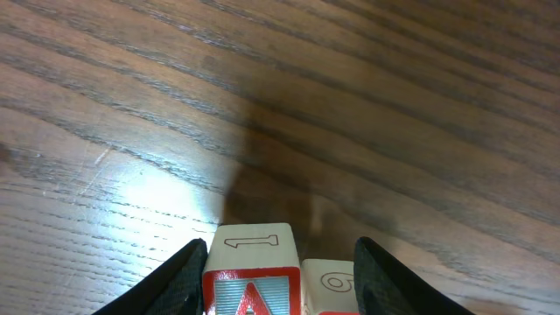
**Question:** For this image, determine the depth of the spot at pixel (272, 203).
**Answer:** approx. 111 millimeters

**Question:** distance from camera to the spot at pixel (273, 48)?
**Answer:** approx. 99 millimeters

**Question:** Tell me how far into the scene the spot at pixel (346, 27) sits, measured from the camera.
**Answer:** approx. 100 millimeters

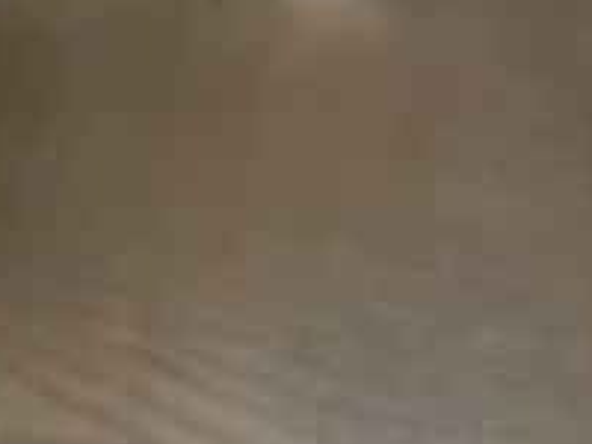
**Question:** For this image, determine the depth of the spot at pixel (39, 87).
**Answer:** approx. 333 millimeters

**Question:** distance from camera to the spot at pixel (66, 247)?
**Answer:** approx. 307 millimeters

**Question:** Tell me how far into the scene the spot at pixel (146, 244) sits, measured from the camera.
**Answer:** approx. 293 millimeters

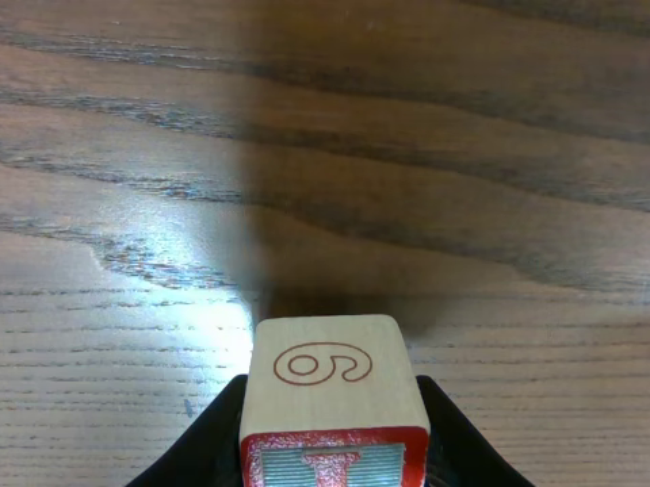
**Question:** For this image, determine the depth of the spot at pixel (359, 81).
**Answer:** approx. 80 millimeters

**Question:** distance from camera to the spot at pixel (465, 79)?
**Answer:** approx. 81 millimeters

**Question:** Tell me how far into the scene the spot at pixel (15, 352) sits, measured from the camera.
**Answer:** approx. 105 millimeters

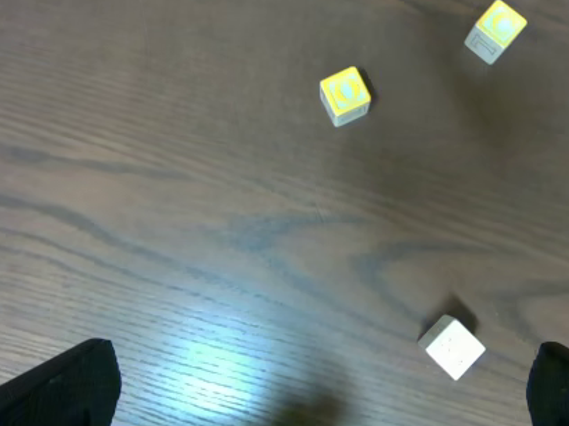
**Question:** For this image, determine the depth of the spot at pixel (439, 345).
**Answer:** approx. 304 millimeters

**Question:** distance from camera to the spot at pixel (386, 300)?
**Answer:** approx. 339 millimeters

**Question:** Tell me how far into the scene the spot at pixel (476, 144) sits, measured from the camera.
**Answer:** approx. 347 millimeters

